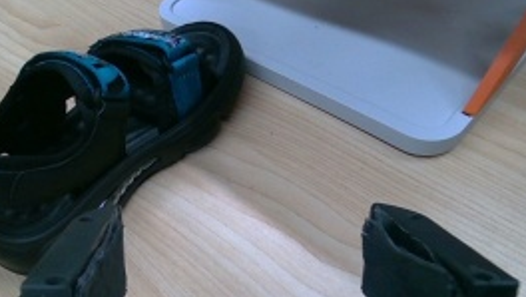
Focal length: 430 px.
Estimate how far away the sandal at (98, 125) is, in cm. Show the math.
Real size: about 8.5 cm
Endpoints: (47, 52), (139, 185)
Size in pixels = sqrt((139 - 47)^2 + (185 - 52)^2) = 162 px
Depth = focal length * real size / size in pixels = 430 * 8.5 / 162 = 22.6 cm
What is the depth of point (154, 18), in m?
0.35
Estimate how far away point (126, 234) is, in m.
0.25
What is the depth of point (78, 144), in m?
0.21
